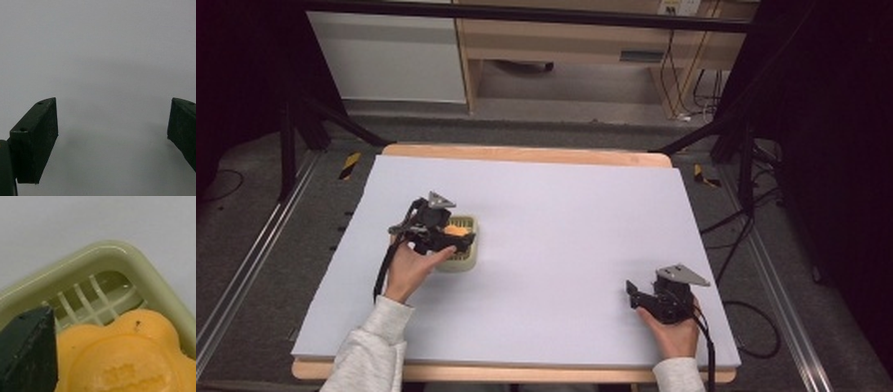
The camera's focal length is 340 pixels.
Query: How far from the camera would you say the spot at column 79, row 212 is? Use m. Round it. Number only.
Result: 0.21
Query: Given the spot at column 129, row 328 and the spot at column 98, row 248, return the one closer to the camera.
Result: spot at column 129, row 328
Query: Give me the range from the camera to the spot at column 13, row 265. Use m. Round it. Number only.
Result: 0.20
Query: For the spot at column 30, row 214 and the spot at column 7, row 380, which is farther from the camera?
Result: spot at column 30, row 214
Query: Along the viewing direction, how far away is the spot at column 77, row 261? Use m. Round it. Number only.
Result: 0.16
